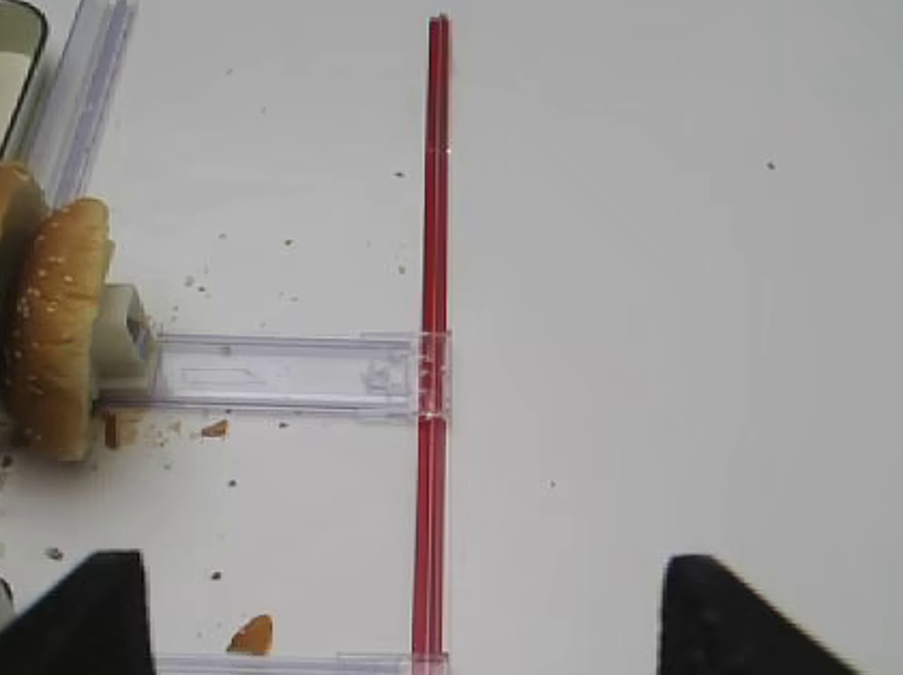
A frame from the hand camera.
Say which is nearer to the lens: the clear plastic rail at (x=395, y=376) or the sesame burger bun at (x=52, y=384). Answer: the sesame burger bun
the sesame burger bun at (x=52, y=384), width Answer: 0.025 m
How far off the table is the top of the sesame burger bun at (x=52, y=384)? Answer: 0.079 m
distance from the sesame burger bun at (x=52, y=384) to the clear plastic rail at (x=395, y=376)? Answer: 0.133 m
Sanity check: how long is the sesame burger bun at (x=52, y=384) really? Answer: 0.086 m
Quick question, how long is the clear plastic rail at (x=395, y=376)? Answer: 0.116 m
